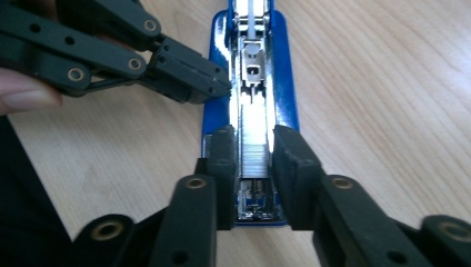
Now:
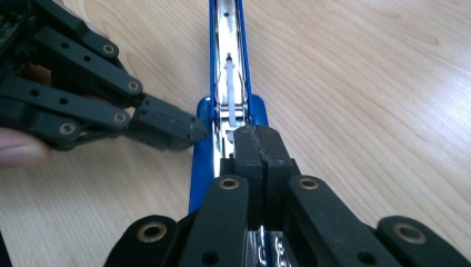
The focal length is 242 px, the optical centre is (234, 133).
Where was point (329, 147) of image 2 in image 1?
[351, 73]
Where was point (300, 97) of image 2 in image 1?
[325, 18]
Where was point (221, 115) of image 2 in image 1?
[239, 28]
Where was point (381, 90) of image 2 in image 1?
[418, 13]
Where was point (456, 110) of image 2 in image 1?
out of view
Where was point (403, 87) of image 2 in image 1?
[445, 10]
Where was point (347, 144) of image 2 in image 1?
[370, 71]
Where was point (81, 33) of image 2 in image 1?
out of view
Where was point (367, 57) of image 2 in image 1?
out of view
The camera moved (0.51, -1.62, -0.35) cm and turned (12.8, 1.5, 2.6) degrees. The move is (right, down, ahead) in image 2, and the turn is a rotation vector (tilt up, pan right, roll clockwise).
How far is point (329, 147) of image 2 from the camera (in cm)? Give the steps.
Match in image 1: (351, 73)
Lens distortion: small
With the camera's turn undone = (351, 73) rotated by (-12.8, -1.5, -2.6) degrees = (338, 124)
Parallax in y = 124 - 147 = -23 px
Pixels from centre = 124 - 133 = -9 px
Depth = (focal length * move down - pixels from centre * move ahead) / parallax = (242 * (-1.62) - (-9) * (-0.35)) / (-23) = (-392.04 - 3.15) / (-23) = -395.19 / (-23) = 17.2 cm
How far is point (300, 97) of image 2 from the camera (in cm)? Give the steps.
Match in image 1: (325, 18)
Lens distortion: small
With the camera's turn undone = (325, 18) rotated by (-12.8, -1.5, -2.6) degrees = (308, 76)
Parallax in y = 76 - 97 = -21 px
Pixels from centre = 76 - 133 = -57 px
Depth = (focal length * move down - pixels from centre * move ahead) / parallax = (242 * (-1.62) - (-57) * (-0.35)) / (-21) = (-392.04 - 19.95) / (-21) = -411.99 / (-21) = 19.6 cm
